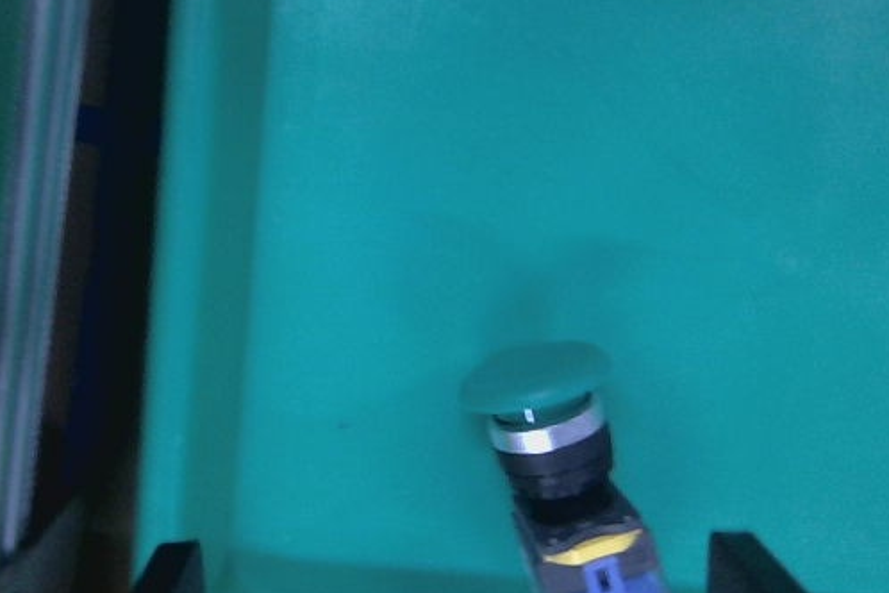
- remaining stroke from the fingertips to the green cap: 1.7 in
- left or right from the jaws to the green cap: right
- tool-frame up/down offset to the green cap: 1.0 in up
